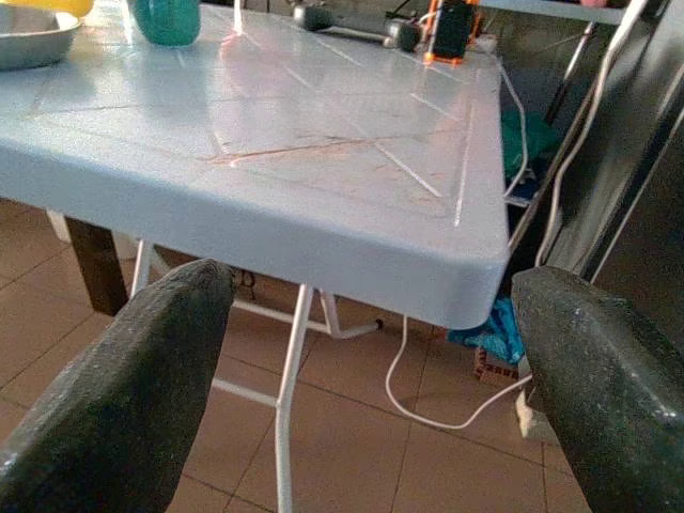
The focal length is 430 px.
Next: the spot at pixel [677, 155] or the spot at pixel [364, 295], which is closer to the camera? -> The spot at pixel [364, 295].
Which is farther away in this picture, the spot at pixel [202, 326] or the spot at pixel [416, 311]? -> The spot at pixel [416, 311].
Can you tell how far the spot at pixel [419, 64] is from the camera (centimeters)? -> Approximately 60.0 cm.
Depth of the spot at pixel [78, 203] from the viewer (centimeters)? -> Approximately 25.1 cm.
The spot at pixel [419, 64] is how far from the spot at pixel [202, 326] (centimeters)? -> Approximately 60.1 cm.
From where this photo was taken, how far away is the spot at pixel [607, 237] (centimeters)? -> Approximately 72.5 cm.
